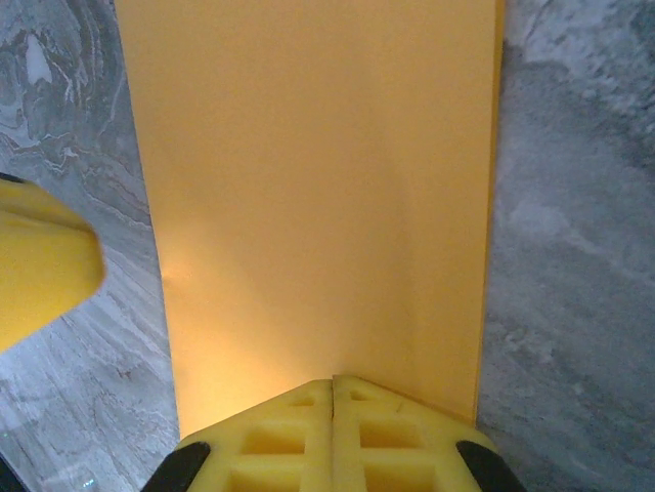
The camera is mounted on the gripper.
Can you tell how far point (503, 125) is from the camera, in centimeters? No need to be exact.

~6 centimeters.

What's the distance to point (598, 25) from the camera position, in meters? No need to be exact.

~0.05 meters.

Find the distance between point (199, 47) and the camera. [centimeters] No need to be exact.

~10 centimeters.

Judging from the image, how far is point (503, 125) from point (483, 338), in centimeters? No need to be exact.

~4 centimeters.

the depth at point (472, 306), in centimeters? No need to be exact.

~7 centimeters.

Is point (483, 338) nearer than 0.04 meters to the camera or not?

Nope.

